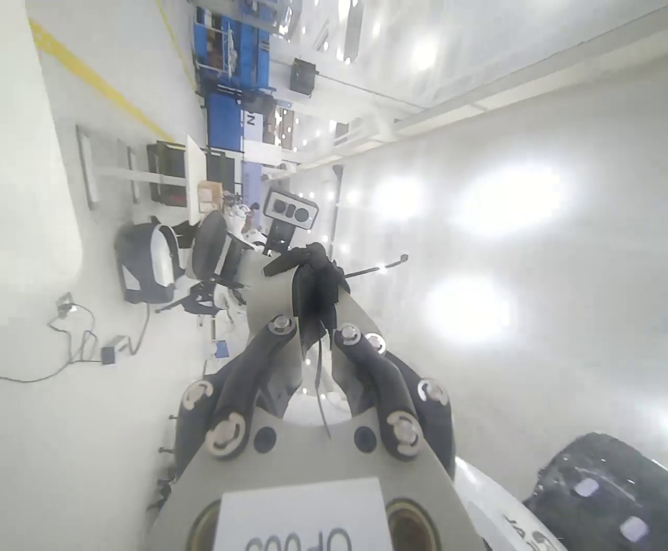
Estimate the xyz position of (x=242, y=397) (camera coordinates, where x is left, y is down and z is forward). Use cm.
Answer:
(2.3, 3.7, 6.8)

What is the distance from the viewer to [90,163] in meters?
1.513

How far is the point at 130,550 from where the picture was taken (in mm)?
2126

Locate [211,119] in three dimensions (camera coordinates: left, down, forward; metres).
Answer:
(2.422, -3.383, 5.117)

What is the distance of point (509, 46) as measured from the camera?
3511 mm

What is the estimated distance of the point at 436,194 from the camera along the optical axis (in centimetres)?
467.6

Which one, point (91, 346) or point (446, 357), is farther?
point (446, 357)

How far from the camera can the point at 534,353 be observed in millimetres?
3413

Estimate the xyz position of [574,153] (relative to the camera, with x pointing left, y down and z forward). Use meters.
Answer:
(-3.405, -1.615, 3.132)

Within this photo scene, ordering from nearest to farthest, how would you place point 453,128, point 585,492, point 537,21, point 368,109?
point 585,492 → point 537,21 → point 453,128 → point 368,109

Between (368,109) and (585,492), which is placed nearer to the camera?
(585,492)

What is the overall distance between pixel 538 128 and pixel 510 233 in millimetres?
1556

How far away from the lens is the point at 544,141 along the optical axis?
11.133ft

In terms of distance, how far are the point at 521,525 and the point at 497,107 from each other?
555.9 cm

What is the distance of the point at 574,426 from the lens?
3071 millimetres

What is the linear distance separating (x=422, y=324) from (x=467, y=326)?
81.2 centimetres

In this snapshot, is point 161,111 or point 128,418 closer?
point 128,418

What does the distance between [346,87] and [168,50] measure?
380.2cm

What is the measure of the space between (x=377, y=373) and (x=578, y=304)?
14.918 feet

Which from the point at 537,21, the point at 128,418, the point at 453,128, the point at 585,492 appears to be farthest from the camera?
the point at 453,128

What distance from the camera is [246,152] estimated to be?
19.390ft

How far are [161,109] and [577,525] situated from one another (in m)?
4.153

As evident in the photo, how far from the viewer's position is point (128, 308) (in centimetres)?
206.5
